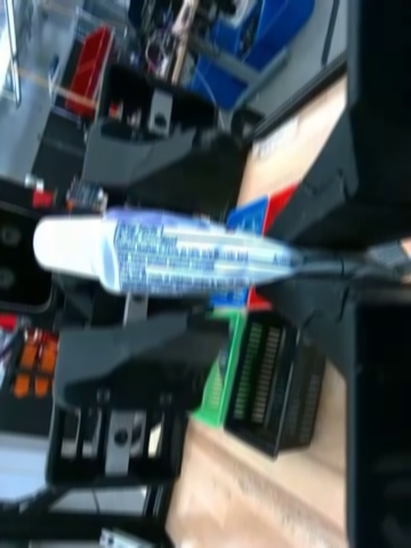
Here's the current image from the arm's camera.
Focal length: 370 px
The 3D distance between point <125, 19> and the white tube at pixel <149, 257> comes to 5.6 m.
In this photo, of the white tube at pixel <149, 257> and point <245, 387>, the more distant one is point <245, 387>.
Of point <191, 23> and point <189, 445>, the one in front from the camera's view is point <189, 445>.
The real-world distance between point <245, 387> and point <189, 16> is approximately 2.7 m.
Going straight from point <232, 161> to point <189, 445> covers 0.6 m.
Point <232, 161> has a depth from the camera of 0.1 m.
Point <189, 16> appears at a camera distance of 2.5 m.
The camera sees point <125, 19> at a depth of 4.7 m.
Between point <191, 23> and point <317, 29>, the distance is 0.8 m.
